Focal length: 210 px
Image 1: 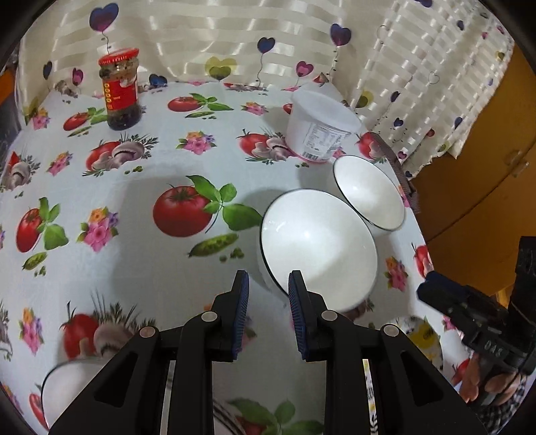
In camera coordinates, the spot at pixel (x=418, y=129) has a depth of 0.59 m.
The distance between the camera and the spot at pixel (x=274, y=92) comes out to 0.44 m.
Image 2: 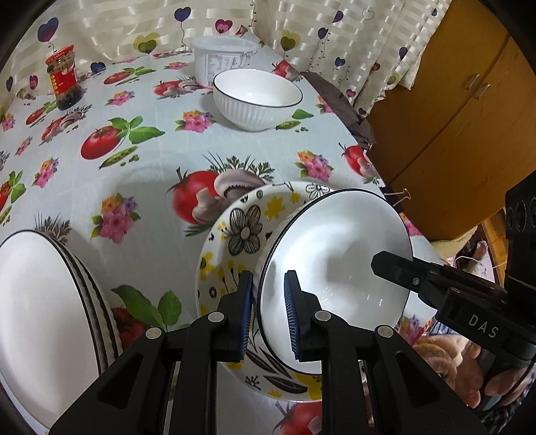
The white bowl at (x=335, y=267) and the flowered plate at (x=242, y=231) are 0.08 m apart.
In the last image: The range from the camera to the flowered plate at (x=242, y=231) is 0.16 m.
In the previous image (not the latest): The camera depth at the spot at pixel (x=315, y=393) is 0.15 m.
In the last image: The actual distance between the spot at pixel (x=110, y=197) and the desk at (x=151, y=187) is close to 0.05 m.
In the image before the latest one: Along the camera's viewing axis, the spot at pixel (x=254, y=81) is 0.42 m out.
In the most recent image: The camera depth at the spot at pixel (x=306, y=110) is 0.32 m.
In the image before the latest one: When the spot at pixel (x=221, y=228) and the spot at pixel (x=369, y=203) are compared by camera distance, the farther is the spot at pixel (x=369, y=203).
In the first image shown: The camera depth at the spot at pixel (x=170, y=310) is 0.16 m.
